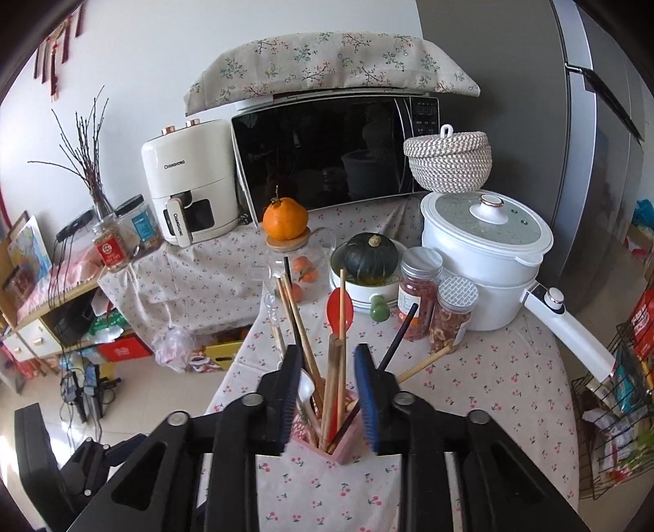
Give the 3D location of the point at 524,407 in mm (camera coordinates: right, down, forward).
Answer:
(293, 180, 262)

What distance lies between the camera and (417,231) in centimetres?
66.1

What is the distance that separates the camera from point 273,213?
0.403m

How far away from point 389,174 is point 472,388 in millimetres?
465

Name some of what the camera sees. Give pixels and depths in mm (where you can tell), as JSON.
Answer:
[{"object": "dark pumpkin", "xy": [370, 256], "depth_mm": 416}, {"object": "white pot", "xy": [484, 246], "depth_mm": 274}, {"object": "holder", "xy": [346, 444]}]

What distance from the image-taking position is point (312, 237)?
1.534 ft

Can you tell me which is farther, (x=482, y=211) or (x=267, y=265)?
(x=267, y=265)

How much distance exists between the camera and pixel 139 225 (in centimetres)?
50.7

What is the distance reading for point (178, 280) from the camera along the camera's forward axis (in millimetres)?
576

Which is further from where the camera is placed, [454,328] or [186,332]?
[186,332]

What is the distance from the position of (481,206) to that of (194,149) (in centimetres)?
57.4

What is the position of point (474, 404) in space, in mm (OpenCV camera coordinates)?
(210, 168, 293)

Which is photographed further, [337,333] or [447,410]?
[447,410]

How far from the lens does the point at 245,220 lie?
60.4cm

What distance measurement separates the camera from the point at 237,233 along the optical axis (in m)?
0.580

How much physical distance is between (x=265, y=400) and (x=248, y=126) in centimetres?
47.8

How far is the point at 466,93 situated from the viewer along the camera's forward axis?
0.354 meters

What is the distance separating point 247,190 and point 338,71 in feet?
0.990
